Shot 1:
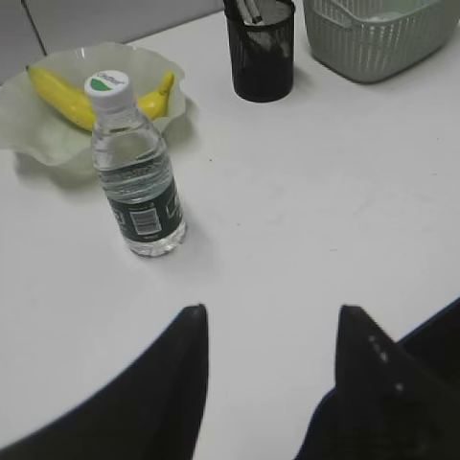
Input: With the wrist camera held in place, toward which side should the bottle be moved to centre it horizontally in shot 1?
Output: right
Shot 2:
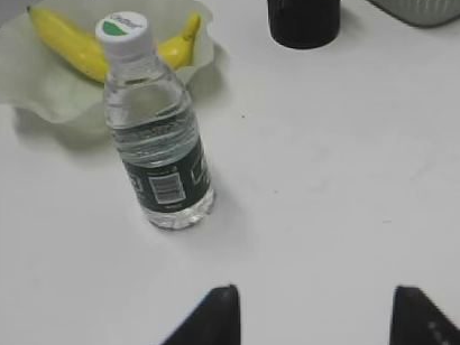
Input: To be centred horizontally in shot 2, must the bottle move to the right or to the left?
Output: right
